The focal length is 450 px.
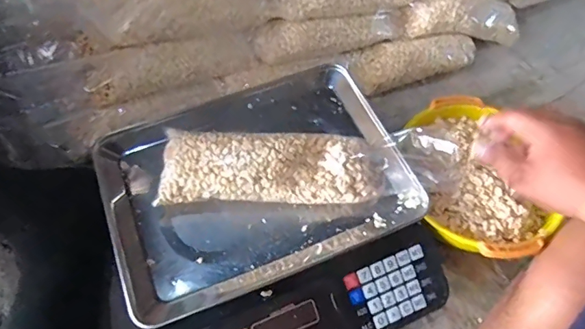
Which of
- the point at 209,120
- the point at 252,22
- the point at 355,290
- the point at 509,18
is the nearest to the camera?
the point at 355,290

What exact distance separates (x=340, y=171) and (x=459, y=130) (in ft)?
0.667

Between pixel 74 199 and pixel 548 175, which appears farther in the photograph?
pixel 74 199

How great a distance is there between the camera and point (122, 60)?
0.605 metres

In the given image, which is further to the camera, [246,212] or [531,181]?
[246,212]

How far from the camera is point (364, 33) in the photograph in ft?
2.322

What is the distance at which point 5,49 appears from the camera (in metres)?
0.572

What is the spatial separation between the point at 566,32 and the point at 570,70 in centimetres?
10.0

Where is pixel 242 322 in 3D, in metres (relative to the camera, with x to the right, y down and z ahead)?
(-0.052, 0.162, 0.458)

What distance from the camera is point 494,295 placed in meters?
0.563

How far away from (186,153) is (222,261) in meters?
0.120

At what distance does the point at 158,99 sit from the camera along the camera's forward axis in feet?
2.026

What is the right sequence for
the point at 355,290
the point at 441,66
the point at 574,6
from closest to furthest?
1. the point at 355,290
2. the point at 441,66
3. the point at 574,6

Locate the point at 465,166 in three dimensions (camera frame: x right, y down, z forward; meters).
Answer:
(0.211, 0.003, 0.546)

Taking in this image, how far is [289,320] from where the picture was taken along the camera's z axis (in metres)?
0.470

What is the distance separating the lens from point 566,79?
747 millimetres

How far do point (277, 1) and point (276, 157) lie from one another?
0.303m

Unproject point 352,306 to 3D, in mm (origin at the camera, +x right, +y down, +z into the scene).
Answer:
(65, 154, 487)

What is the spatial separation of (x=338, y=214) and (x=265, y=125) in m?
0.147

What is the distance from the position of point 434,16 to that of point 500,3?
157 mm

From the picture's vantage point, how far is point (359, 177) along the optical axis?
0.485 metres

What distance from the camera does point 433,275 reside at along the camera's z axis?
1.677ft

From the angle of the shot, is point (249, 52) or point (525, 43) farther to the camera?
point (525, 43)
